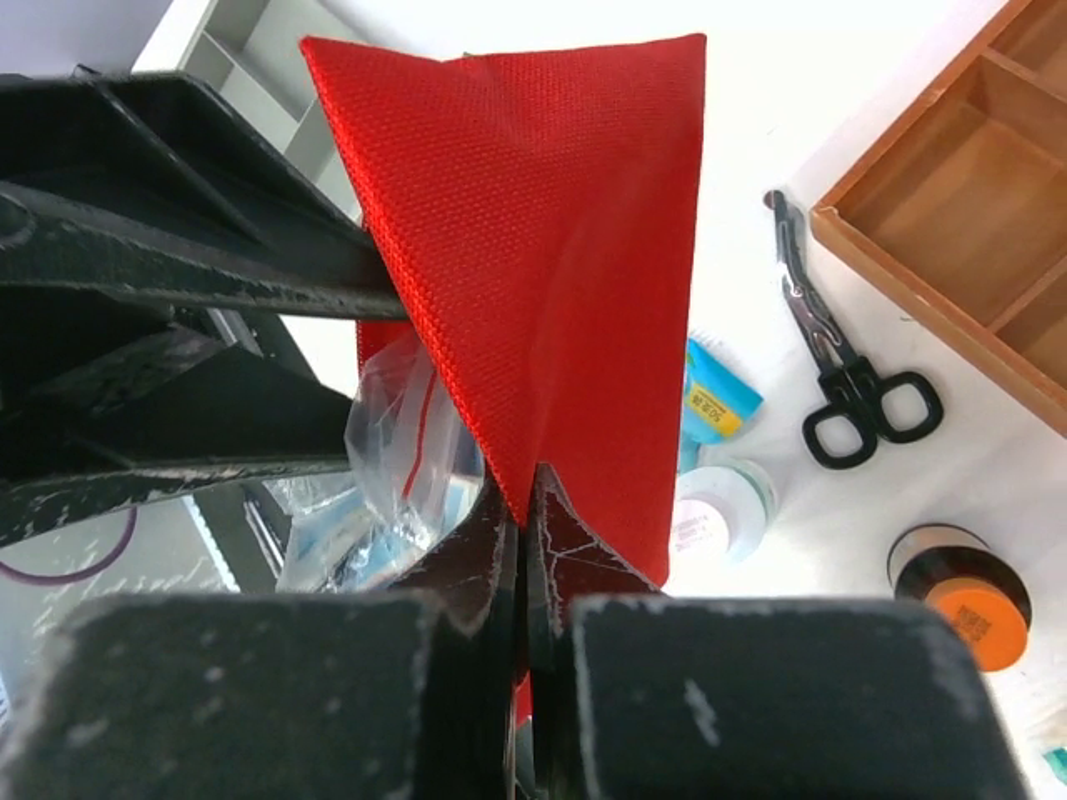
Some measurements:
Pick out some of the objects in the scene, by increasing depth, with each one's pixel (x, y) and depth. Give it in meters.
- bottle with orange cap: [949, 569], 0.237 m
- white lidded jar: [722, 510], 0.257 m
- brown wooden tray: [957, 212], 0.300 m
- black scissors: [854, 390], 0.318 m
- blue tube: [717, 404], 0.336 m

